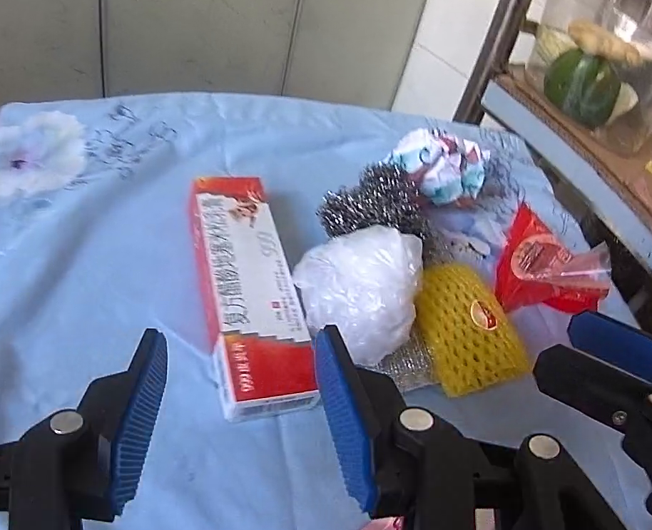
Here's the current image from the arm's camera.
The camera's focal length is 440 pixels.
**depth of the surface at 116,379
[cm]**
Approximately 8.9 centimetres.

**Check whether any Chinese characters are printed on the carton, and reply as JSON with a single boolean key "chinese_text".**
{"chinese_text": true}

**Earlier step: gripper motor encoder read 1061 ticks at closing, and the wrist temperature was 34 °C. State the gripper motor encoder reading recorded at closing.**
1061 ticks

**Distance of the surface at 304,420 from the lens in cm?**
Around 19.6 centimetres.

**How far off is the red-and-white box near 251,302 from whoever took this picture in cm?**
Approximately 20.0 centimetres.

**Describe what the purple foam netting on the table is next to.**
The netting is yellow, not purple, and it sits next to a crumpled white plastic bag.

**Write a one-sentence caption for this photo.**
Black grippers with blue pads hover over a cloth-covered table holding a carton and assorted crumpled packaging.

